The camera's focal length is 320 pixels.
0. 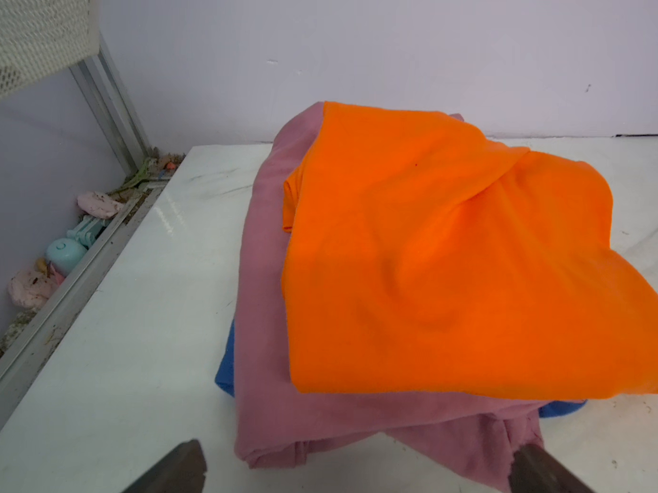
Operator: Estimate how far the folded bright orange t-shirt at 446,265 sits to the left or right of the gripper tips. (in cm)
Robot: 3.6 to the right
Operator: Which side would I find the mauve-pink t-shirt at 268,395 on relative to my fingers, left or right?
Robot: left
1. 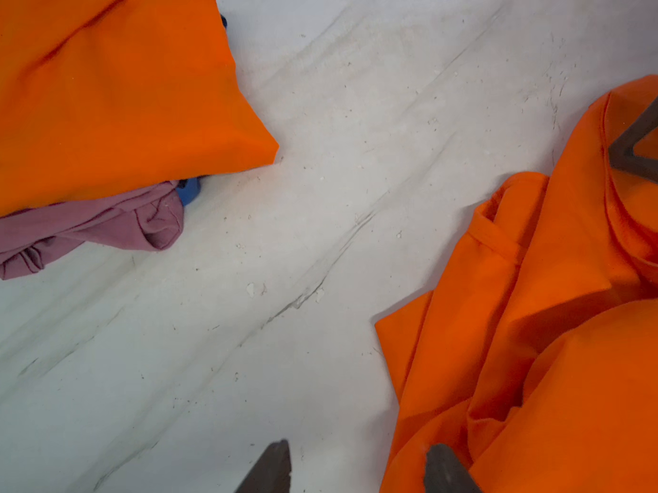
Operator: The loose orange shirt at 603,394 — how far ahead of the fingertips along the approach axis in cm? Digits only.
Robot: 4.9
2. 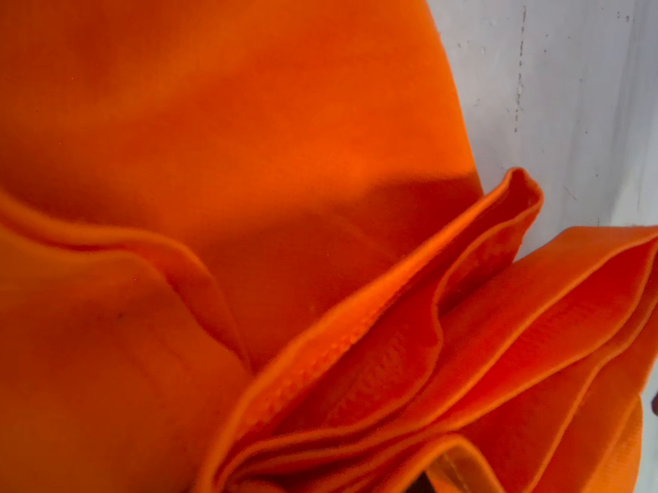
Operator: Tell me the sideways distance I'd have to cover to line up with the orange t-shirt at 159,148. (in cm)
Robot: 4.0 to the left
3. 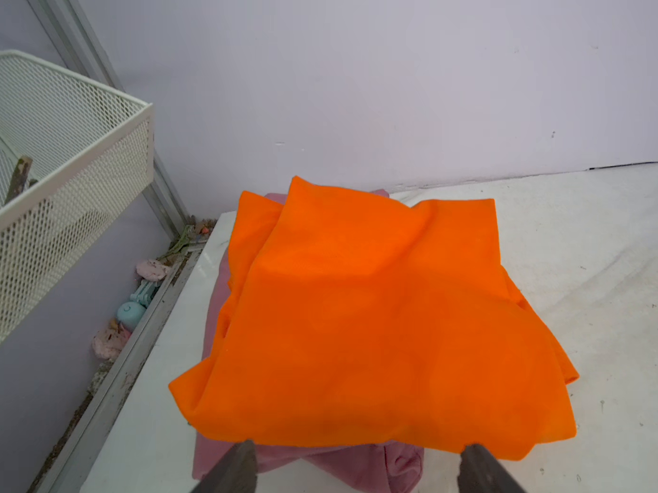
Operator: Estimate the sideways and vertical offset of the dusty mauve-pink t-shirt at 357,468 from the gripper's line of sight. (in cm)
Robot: 0.3 to the left; 11.4 down
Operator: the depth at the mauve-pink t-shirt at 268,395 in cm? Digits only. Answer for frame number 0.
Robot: 14.2
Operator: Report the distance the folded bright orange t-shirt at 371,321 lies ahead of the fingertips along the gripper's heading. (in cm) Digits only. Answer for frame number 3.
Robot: 10.6
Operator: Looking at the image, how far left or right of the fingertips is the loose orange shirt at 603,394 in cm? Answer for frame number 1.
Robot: 11.3 to the right
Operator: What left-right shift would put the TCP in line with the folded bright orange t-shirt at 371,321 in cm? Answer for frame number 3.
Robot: 0.6 to the right
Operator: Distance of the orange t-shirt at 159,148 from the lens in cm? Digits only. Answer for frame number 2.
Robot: 6.4
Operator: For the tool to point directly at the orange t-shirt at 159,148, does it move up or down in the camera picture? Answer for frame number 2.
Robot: up
